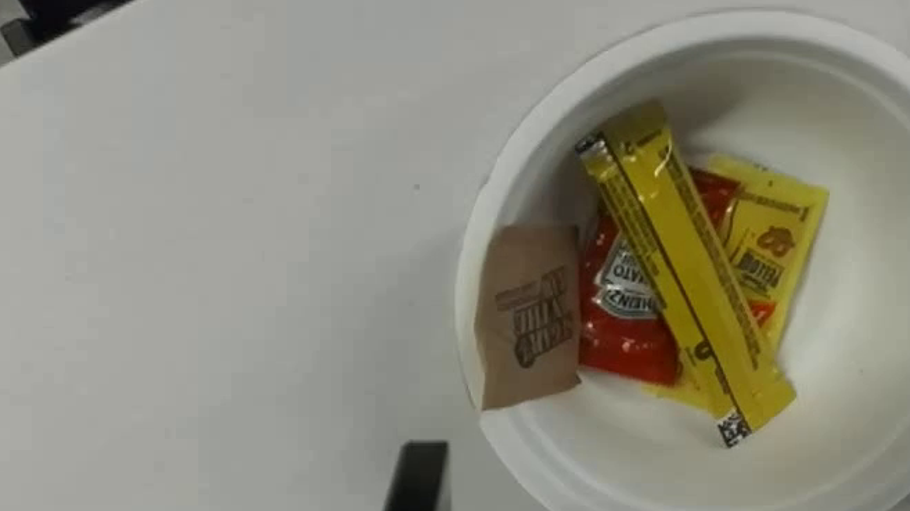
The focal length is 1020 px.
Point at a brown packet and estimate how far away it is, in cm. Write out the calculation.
Location: (527, 320)
Endpoints: (527, 223), (527, 400)
Size in pixels = 400 - 223 = 177 px
Real size ≈ 4.9 cm
Depth = focal length × real size / size in pixels = 1020 × 4.9 / 177 = 28.2 cm
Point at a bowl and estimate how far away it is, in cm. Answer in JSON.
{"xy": [896, 297], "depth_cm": 31.0}
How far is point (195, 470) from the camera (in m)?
0.34
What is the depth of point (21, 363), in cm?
32.3
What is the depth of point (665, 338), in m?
0.31
